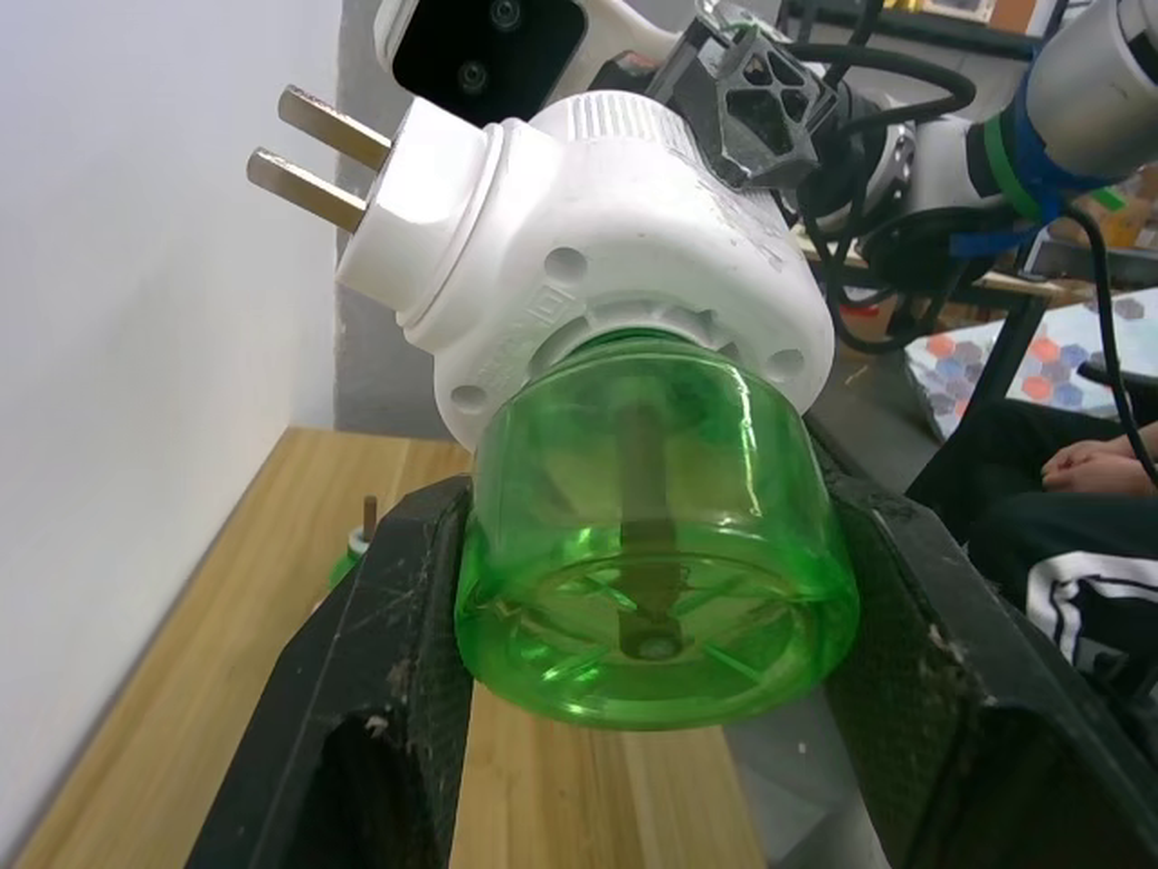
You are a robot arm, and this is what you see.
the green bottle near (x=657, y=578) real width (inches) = 1.6
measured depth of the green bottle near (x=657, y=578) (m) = 0.070
